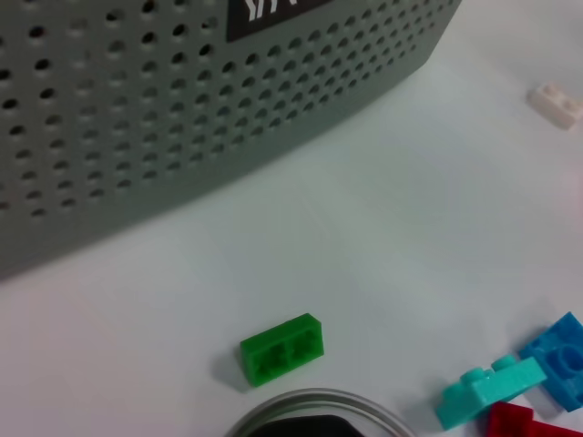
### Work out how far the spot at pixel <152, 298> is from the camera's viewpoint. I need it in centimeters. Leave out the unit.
22.9

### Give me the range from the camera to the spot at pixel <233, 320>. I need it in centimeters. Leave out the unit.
23.1

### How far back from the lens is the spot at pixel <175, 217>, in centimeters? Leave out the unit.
25.3

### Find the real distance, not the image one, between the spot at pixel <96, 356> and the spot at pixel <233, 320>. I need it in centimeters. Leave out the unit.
5.5

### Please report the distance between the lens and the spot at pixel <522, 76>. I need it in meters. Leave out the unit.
0.376

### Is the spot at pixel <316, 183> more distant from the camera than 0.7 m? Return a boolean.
false

